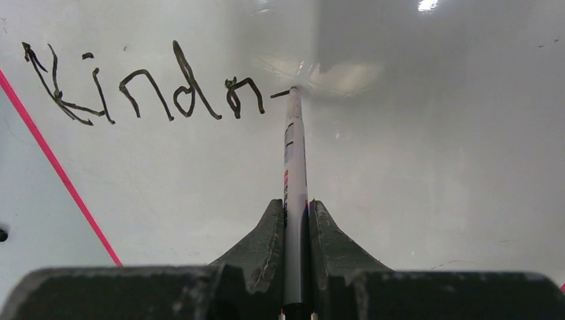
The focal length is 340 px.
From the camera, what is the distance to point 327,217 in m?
0.12

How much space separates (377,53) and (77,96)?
18.1cm

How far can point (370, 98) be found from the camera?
19.4 centimetres

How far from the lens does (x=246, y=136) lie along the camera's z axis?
0.22m

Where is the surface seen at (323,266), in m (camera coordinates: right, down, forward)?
(0.010, 0.025, 0.077)

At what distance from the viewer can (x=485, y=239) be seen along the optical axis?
251mm

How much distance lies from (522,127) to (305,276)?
0.17m

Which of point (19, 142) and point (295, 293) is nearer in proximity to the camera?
point (295, 293)

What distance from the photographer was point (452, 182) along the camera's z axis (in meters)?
0.22

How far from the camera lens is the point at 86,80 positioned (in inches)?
8.17

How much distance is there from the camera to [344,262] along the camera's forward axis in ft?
0.26

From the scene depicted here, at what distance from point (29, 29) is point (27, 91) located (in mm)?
42

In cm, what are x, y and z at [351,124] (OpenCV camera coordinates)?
(4.2, -2.2, 20.6)

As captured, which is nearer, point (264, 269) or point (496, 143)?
point (264, 269)

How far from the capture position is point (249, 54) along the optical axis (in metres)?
0.19

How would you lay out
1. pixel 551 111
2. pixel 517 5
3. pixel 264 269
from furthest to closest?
pixel 551 111
pixel 517 5
pixel 264 269

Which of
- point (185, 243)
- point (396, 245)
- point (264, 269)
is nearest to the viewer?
point (264, 269)

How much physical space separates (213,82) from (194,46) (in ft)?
0.07

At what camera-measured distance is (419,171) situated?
221mm

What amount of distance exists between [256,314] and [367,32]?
156 millimetres

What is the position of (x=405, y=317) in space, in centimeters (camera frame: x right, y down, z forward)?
(1.2, 1.5, 3.1)

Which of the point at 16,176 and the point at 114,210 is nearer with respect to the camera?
the point at 114,210

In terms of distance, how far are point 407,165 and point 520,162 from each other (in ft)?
0.23
